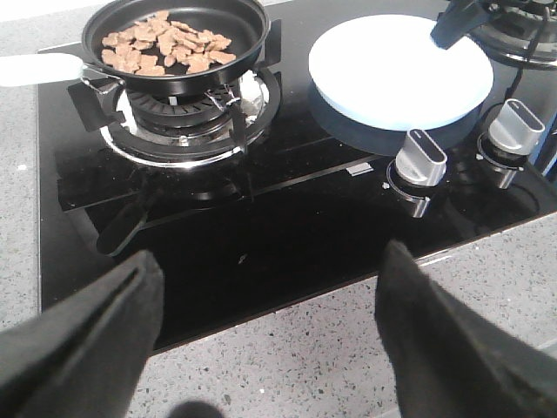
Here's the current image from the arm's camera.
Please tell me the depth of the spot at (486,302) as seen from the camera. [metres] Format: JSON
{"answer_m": 0.306}

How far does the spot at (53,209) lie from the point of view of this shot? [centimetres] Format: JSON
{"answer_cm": 36.5}

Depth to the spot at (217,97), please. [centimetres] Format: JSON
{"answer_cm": 36.5}

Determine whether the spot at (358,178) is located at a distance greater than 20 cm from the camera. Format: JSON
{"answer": true}

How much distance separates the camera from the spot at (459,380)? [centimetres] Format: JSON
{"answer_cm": 7.6}

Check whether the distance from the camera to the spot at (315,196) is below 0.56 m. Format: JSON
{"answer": true}

